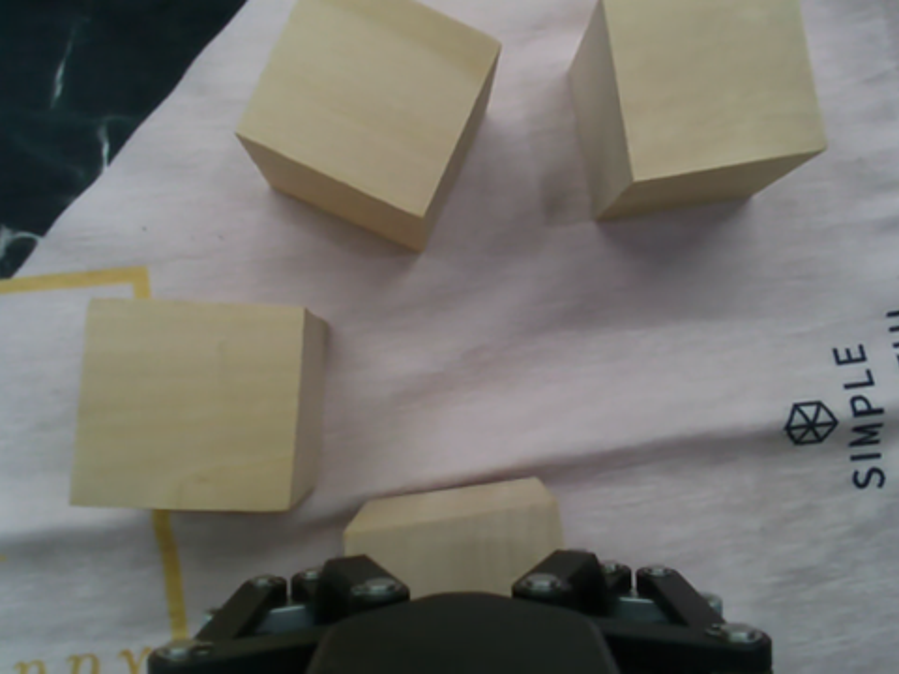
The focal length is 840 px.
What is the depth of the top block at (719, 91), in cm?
27.2
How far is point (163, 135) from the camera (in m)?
0.301
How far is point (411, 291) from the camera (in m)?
0.302
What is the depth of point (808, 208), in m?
0.312
